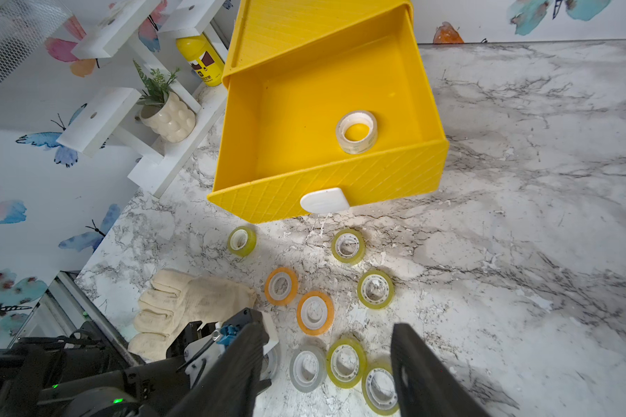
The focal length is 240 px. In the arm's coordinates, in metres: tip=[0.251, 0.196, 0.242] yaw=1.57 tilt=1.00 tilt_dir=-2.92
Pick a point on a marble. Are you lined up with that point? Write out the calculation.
Marble: pixel (515, 257)
Spot straight below the gripper: (382, 343)
Offset right in the picture: about 0.168 m
Offset up in the picture: about 0.086 m
Picture right, in the arm's axes = (cos(yaw), sin(yaw)) = (cos(1.57), sin(1.57)) = (0.001, 1.000)
Picture up, in the arm's axes = (-sin(yaw), cos(yaw)) = (-1.000, 0.001)
Move = offset right * picture right + offset up * picture up = 0.168 * (0.001, 1.000) + 0.086 * (-1.000, 0.001) = (-0.086, 0.168) m
Target = tip + move = (0.251, 0.196) + (-0.086, 0.168) = (0.165, 0.364) m
Length of the move = sqrt((-0.086)^2 + 0.168^2) = 0.189 m
Lined up (within 0.02 m)? 0.189 >= 0.02, so no
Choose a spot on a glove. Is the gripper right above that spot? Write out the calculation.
Glove: pixel (184, 298)
Spot straight below the gripper: (382, 343)
Offset right in the picture: about -0.326 m
Offset up in the picture: about 0.062 m
Picture right, in the arm's axes = (cos(yaw), sin(yaw)) = (cos(1.57), sin(1.57)) = (0.001, 1.000)
Picture up, in the arm's axes = (-sin(yaw), cos(yaw)) = (-1.000, 0.001)
Move = offset right * picture right + offset up * picture up = -0.326 * (0.001, 1.000) + 0.062 * (-1.000, 0.001) = (-0.062, -0.326) m
Target = tip + move = (0.251, 0.196) + (-0.062, -0.326) = (0.189, -0.130) m
Length of the move = sqrt((-0.062)^2 + (-0.326)^2) = 0.332 m
Lined up (within 0.02 m)? 0.332 >= 0.02, so no
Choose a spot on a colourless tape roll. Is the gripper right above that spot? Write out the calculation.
Colourless tape roll: pixel (308, 359)
Spot straight below the gripper: (382, 343)
Offset right in the picture: about -0.098 m
Offset up in the picture: about -0.018 m
Picture right, in the arm's axes = (cos(yaw), sin(yaw)) = (cos(1.57), sin(1.57)) = (0.001, 1.000)
Picture up, in the arm's axes = (-sin(yaw), cos(yaw)) = (-1.000, 0.001)
Move = offset right * picture right + offset up * picture up = -0.098 * (0.001, 1.000) + (-0.018) * (-1.000, 0.001) = (0.018, -0.098) m
Target = tip + move = (0.251, 0.196) + (0.018, -0.098) = (0.269, 0.098) m
Length of the move = sqrt(0.018^2 + (-0.098)^2) = 0.100 m
Lined up (within 0.02 m)? 0.100 >= 0.02, so no
